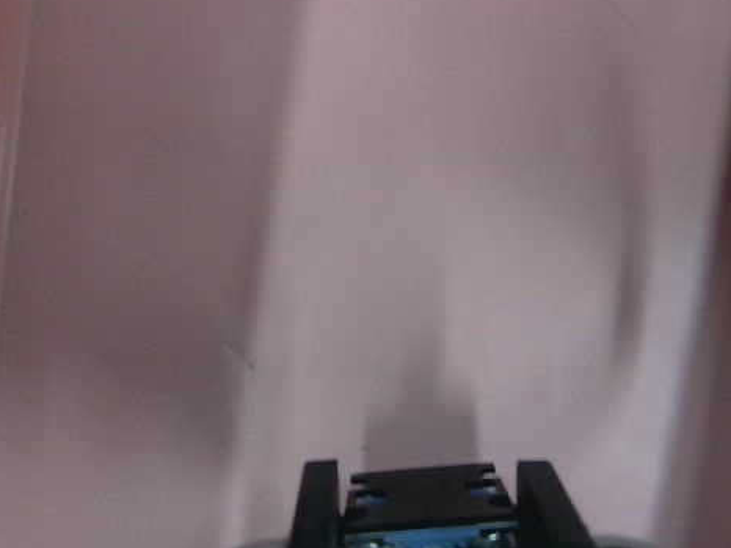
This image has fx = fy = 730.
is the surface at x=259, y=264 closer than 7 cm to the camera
no
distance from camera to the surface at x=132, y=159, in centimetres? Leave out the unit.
15.9
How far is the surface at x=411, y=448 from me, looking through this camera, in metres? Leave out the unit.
0.169
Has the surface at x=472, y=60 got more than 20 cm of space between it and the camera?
no
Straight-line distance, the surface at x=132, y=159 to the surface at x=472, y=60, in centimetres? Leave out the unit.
7.7
